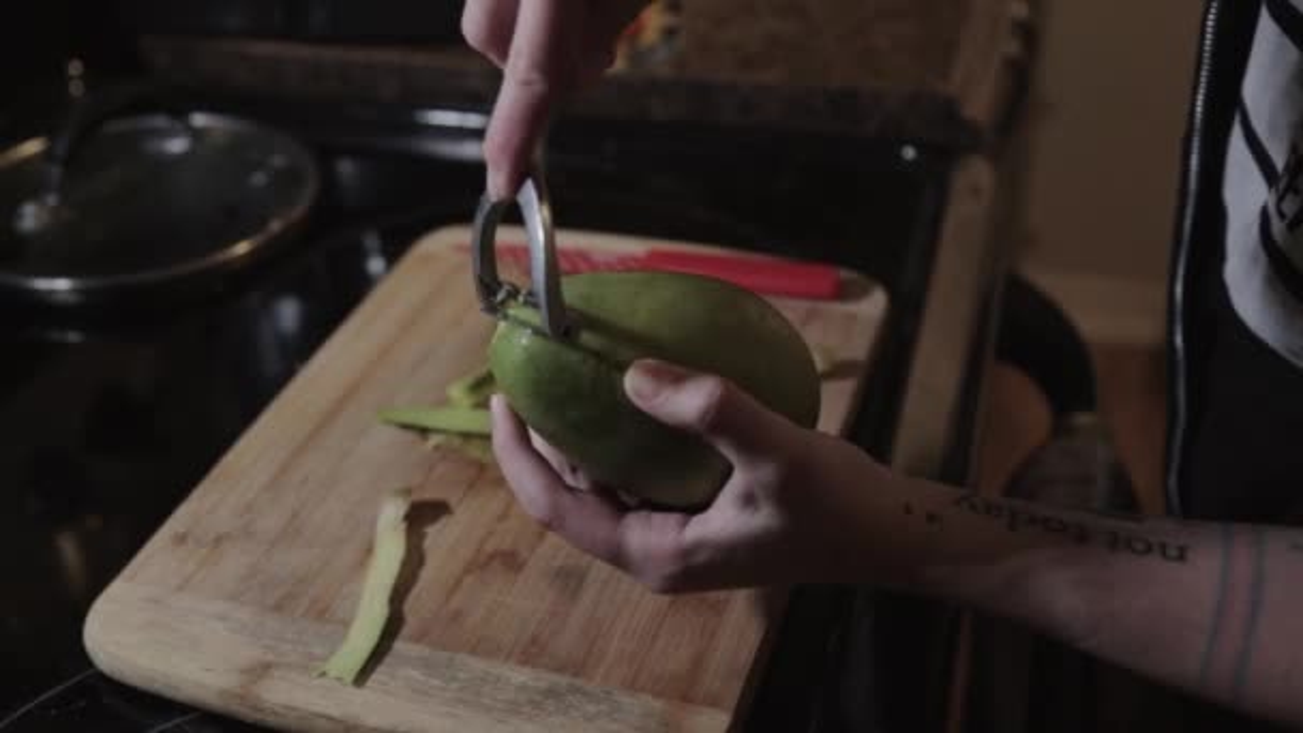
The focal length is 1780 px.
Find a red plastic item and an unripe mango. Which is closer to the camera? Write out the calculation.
Red plastic item: pixel (699, 264), depth ≈ 88.8 cm
Unripe mango: pixel (626, 337), depth ≈ 64.5 cm
Compare the depths: 64.5 < 88.8
Answer: unripe mango
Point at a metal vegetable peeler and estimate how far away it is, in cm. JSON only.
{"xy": [538, 258], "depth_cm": 62.2}
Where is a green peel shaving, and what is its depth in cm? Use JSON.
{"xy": [373, 590], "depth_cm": 70.9}
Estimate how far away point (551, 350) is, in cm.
64.4
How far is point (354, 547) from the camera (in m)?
0.740
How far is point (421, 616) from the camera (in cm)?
70.3
